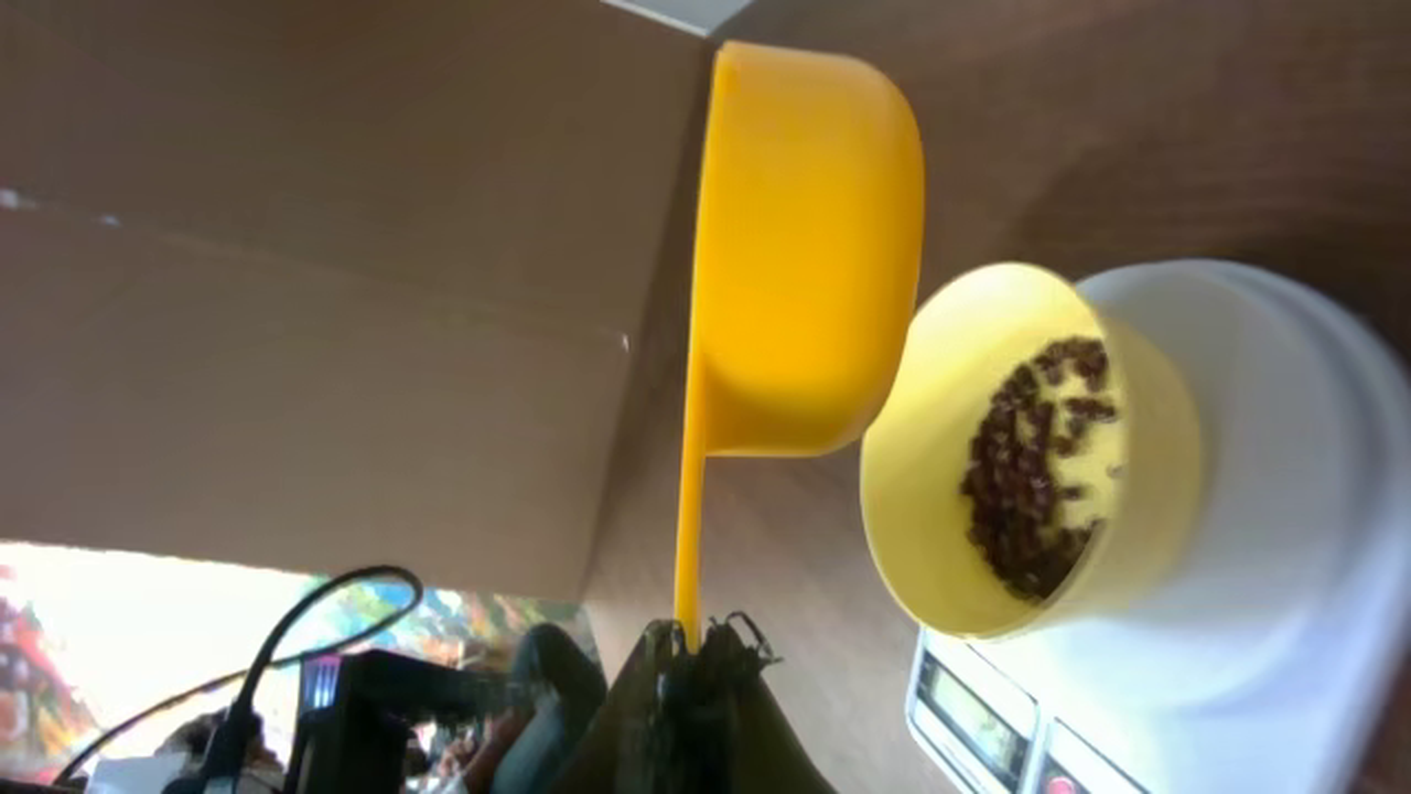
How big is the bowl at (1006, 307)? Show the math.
Actual size: about 10.6 cm
Edge pixels: (1031, 267), (1031, 629)
Apparent size = 629 - 267 = 362 px
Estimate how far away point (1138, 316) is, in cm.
22.5
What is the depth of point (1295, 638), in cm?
17.9
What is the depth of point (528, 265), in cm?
95.9
